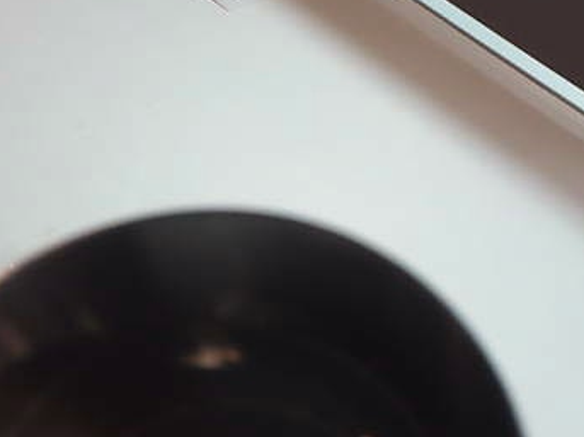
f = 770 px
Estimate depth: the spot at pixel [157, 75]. Roughly 0.50 m from the viewpoint.
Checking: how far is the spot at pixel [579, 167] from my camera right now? It's 0.54 m away.
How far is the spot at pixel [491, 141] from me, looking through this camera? Depth: 0.53 m.
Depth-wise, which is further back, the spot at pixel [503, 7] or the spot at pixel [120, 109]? The farther one is the spot at pixel [503, 7].
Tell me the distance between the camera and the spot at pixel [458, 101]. 0.56 m from the camera.
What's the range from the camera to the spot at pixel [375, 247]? Somewhere near 0.44 m.
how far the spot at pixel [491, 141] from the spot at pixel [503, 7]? 0.11 m or so.
